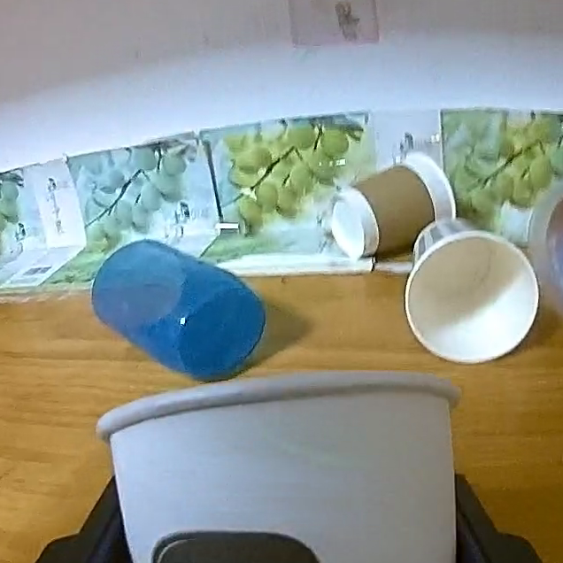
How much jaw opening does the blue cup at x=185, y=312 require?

61 mm

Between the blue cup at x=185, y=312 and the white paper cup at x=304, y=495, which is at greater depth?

the blue cup

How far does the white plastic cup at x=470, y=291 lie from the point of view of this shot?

283 mm

